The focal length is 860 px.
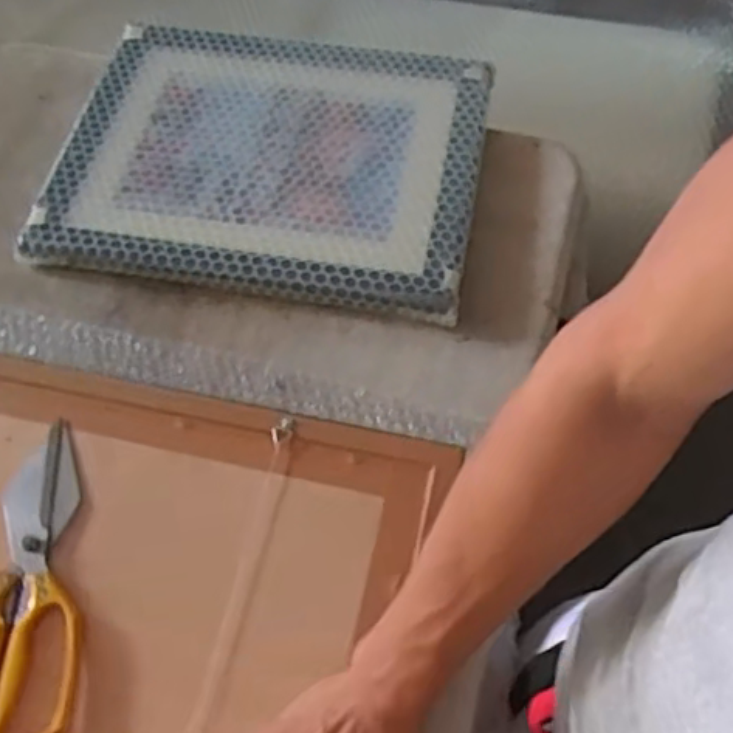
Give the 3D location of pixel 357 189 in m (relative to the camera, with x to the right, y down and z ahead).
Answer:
(-0.008, -0.150, 0.740)

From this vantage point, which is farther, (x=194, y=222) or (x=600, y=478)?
(x=194, y=222)

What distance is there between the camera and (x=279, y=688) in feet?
1.729

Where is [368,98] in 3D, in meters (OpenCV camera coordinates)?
(0.001, -0.249, 0.812)

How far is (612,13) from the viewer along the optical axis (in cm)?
107.7

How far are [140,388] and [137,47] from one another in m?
0.399

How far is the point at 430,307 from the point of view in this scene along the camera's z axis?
677 mm

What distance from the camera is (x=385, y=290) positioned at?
0.679 meters

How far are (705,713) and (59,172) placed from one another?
26.06 inches

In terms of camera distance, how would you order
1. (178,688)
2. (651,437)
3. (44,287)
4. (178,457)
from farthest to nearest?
(44,287), (178,457), (178,688), (651,437)

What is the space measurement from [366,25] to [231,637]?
2.646ft

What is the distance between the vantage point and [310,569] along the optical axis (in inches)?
22.37

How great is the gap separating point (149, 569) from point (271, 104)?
1.472 feet

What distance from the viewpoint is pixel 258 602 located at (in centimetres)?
55.4

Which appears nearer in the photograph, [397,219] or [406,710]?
[406,710]

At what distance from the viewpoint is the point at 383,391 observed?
65.1cm

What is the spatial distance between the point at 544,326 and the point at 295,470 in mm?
240

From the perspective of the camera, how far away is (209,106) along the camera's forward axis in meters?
0.806

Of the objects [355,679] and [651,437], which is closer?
[651,437]

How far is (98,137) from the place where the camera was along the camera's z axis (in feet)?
2.589

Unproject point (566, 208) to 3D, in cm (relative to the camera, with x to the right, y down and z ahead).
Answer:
(17.1, -13.5, 74.9)

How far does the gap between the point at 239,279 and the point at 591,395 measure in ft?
1.278

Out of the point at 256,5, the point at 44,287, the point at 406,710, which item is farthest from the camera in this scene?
the point at 256,5
